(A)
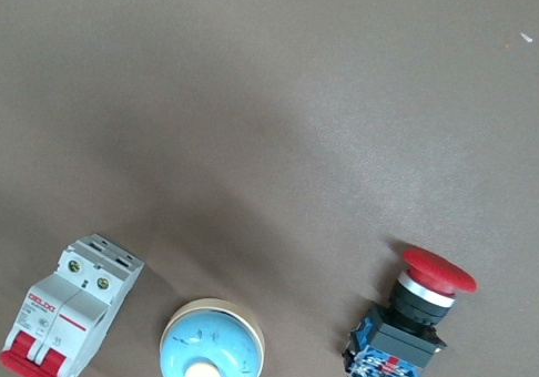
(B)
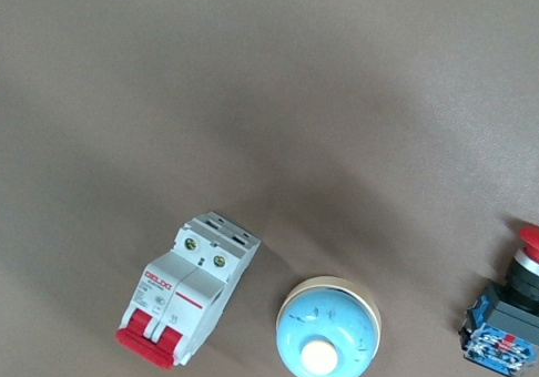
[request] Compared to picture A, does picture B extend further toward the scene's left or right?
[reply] Left.
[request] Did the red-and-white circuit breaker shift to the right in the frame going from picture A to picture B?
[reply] Yes.
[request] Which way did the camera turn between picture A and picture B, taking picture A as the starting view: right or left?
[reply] Left.
